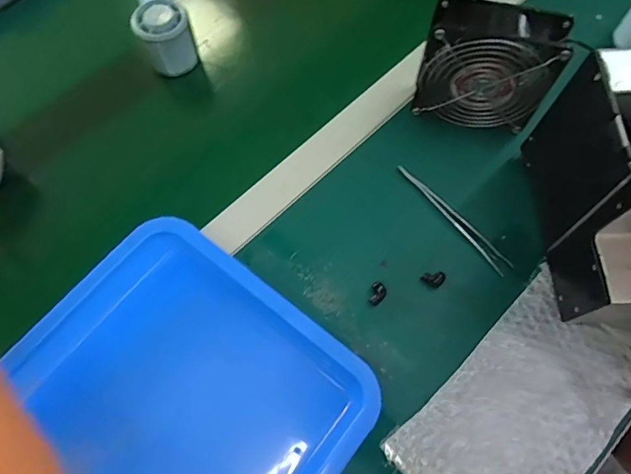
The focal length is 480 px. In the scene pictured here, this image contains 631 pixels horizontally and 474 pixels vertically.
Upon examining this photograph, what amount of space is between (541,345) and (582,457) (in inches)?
3.59

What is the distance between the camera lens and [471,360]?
409mm

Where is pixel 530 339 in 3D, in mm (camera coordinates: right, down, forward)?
(188, 90, 412)

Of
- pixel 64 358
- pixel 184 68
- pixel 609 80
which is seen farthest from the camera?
pixel 184 68

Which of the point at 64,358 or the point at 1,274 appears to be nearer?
the point at 64,358

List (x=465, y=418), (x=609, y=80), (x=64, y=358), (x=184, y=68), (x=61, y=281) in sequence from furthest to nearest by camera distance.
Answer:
(x=61, y=281) → (x=184, y=68) → (x=64, y=358) → (x=465, y=418) → (x=609, y=80)

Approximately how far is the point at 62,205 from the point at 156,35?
24.3 cm

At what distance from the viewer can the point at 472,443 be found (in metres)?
0.39

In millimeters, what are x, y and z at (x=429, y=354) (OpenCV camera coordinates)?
(100, 103, 415)

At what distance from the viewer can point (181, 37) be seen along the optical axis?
526mm

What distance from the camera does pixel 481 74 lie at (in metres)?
0.44

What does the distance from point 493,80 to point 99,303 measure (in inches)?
16.40

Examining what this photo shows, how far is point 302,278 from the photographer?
1.463 feet

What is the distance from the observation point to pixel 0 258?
22.62 inches

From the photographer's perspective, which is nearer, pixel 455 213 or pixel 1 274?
pixel 455 213

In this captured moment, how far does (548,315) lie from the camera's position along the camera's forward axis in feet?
1.40

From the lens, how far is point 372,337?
1.389 ft

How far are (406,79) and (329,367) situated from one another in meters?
0.31

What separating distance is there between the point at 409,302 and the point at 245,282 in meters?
0.15

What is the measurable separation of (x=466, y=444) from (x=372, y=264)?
0.558 feet

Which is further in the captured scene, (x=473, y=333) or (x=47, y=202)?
(x=47, y=202)

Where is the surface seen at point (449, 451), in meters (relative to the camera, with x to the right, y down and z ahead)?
(0.109, 0.175, 0.384)

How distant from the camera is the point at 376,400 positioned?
14.75 inches
